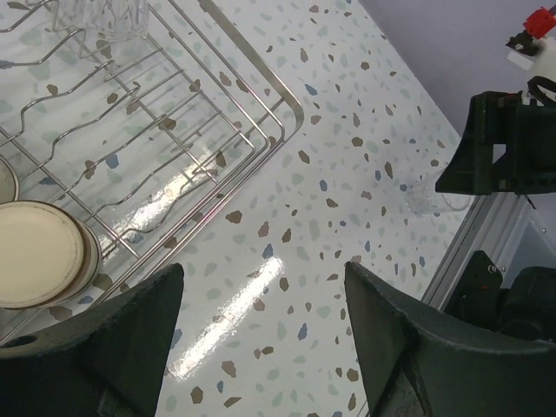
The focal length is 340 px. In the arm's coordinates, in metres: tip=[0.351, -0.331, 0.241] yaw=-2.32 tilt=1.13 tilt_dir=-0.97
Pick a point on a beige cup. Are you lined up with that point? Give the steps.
Beige cup: pixel (36, 253)
Where the gripper would land if it went straight down: (181, 282)
Offset right in the image ≈ -0.106 m
Offset up in the image ≈ 0.013 m
Image right, in the arm's axes = (cos(yaw), sin(yaw)) = (cos(-2.32), sin(-2.32)) = (-0.681, -0.732)
Image up, in the arm's axes = (-sin(yaw), cos(yaw)) = (0.732, -0.681)
Move = offset right × image right + offset up × image up = -0.106 × (-0.681, -0.732) + 0.013 × (0.732, -0.681) = (0.082, 0.069) m
Target = tip + move = (0.351, -0.331) + (0.082, 0.069) = (0.433, -0.262) m
Distance to move = √(0.082² + 0.069²) = 0.107 m
Lined up (within 0.02 m)? 0.107 ≥ 0.02, so no
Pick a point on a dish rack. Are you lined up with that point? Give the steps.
Dish rack: pixel (261, 69)
Where the gripper would land if it went straight down: (181, 282)
Offset right in the image ≈ 0.042 m
Offset up in the image ≈ 0.193 m
Image right, in the arm's axes = (cos(yaw), sin(yaw)) = (cos(-2.32), sin(-2.32)) = (-0.681, -0.732)
Image up, in the arm's axes = (-sin(yaw), cos(yaw)) = (0.732, -0.681)
Move = offset right × image right + offset up × image up = 0.042 × (-0.681, -0.732) + 0.193 × (0.732, -0.681) = (0.113, -0.162) m
Target = tip + move = (0.351, -0.331) + (0.113, -0.162) = (0.464, -0.493) m
Distance to move = √(0.113² + (-0.162)²) = 0.198 m
Lined up (within 0.02 m)? 0.198 ≥ 0.02, so no
